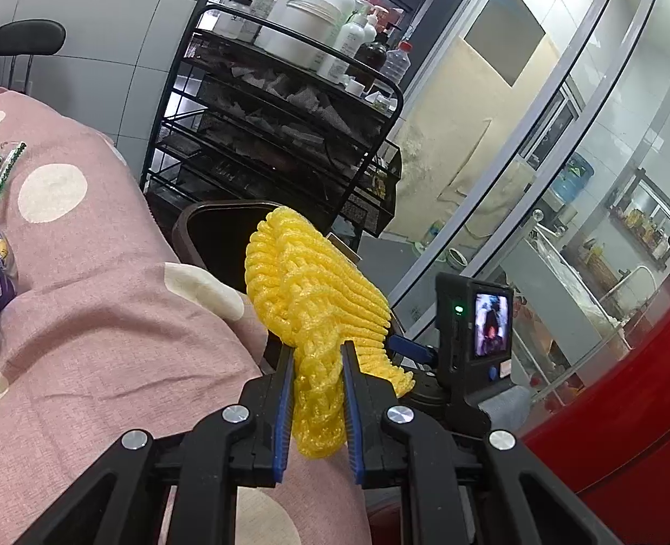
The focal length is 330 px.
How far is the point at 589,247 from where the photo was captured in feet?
2.827

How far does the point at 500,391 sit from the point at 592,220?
1.021 meters

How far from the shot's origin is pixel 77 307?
0.139 m

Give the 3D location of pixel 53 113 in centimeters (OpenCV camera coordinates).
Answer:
(-33.7, -19.2, 25.7)

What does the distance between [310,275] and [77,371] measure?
0.131 meters

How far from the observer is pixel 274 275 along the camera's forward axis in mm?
126

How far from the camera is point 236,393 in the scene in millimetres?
173

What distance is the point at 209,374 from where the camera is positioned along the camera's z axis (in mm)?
170

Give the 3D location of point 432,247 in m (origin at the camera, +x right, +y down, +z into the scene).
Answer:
(0.383, -0.099, 1.267)

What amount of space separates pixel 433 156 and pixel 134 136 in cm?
150.2

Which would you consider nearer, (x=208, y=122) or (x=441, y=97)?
(x=208, y=122)

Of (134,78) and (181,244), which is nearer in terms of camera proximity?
(181,244)

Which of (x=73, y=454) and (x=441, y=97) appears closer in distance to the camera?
(x=73, y=454)

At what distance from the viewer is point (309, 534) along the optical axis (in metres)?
0.131

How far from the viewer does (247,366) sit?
19.6cm

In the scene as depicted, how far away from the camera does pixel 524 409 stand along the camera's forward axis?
196 mm

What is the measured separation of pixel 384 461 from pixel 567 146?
1096 mm

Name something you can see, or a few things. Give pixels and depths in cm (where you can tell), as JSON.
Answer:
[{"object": "yellow foam fruit net", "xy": [313, 294]}, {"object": "mount", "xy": [476, 326], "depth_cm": 20.0}, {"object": "black wire shelf cart", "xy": [275, 120]}, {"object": "pink spotted cloth", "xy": [91, 294], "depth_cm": 14.7}, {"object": "dark bin", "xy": [210, 229], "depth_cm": 41.8}]
